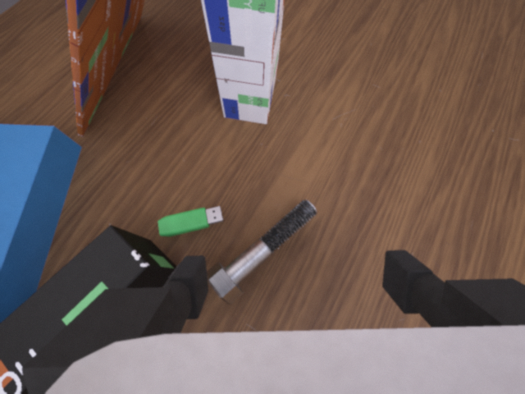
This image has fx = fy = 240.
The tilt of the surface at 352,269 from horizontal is 0 degrees.
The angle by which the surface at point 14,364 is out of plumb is 90 degrees.
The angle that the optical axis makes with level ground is 71 degrees.
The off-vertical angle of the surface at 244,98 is 0 degrees.
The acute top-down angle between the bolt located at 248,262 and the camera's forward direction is 45 degrees.
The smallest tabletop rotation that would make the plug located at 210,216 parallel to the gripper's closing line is 13 degrees.
